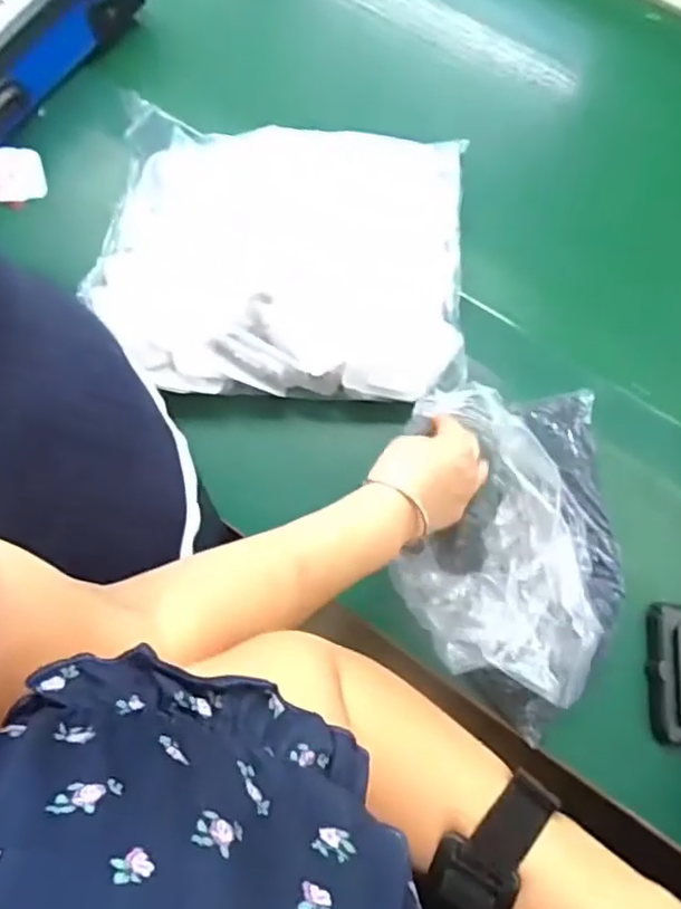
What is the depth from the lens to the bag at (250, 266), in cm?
59.8
